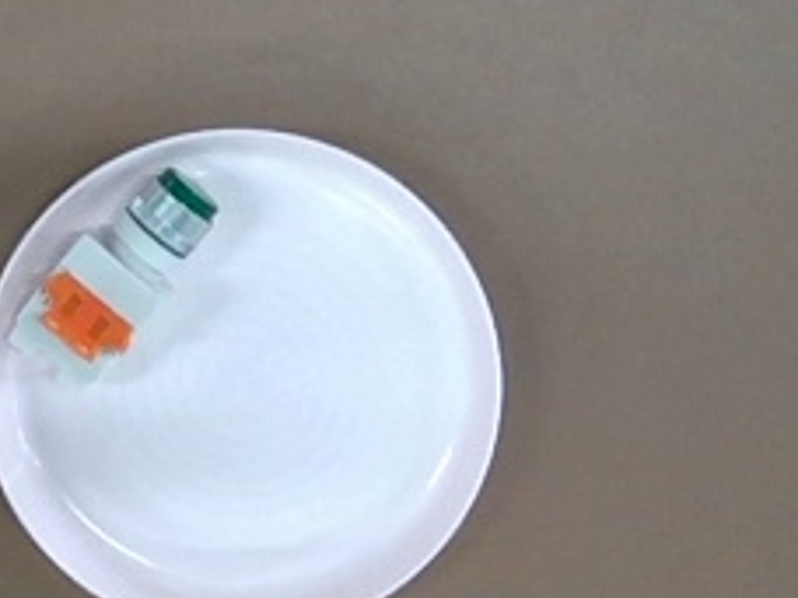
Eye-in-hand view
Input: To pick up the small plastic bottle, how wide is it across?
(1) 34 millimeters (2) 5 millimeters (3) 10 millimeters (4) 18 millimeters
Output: 1
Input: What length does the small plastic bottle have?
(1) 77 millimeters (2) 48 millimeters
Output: 1
